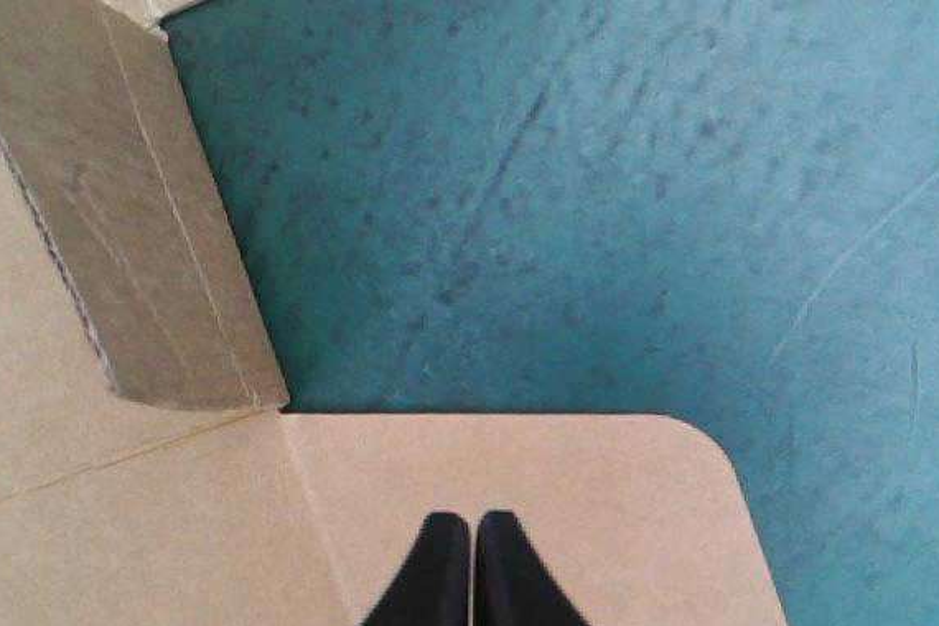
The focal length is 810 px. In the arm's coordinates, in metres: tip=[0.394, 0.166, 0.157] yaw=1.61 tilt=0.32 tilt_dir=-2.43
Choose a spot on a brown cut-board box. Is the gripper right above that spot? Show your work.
Brown cut-board box: pixel (150, 569)
Going straight down, the gripper lands at: (526, 459)
Offset right in the image ≈ -0.100 m
Offset up in the image ≈ -0.037 m
Image right, in the arm's axes = (cos(yaw), sin(yaw)) = (cos(1.61), sin(1.61)) = (-0.039, 0.999)
Image up, in the arm's axes = (-sin(yaw), cos(yaw)) = (-0.999, -0.039)
Move = offset right × image right + offset up × image up = -0.100 × (-0.039, 0.999) + (-0.037) × (-0.999, -0.039) = (0.041, -0.098) m
Goal = tip + move = (0.394, 0.166) + (0.041, -0.098) = (0.435, 0.068) m
Length of the move = √(0.041² + (-0.098)²) = 0.106 m
Lined up (within 0.02 m)? 0.106 ≥ 0.02, so no
